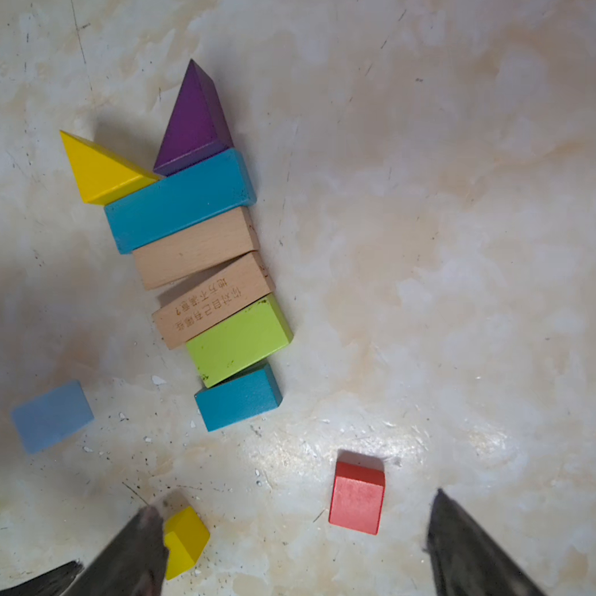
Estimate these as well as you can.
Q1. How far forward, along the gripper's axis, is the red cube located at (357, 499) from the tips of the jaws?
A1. around 9.7 centimeters

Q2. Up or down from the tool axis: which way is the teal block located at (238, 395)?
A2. down

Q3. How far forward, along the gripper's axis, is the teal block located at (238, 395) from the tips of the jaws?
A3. around 12.9 centimeters

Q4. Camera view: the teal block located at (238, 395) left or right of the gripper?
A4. left

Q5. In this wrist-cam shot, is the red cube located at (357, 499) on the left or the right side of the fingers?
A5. right

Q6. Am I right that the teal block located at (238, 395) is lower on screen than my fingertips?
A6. no

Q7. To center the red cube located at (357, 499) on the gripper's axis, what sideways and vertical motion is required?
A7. right: 3.4 centimeters, then down: 11.0 centimeters

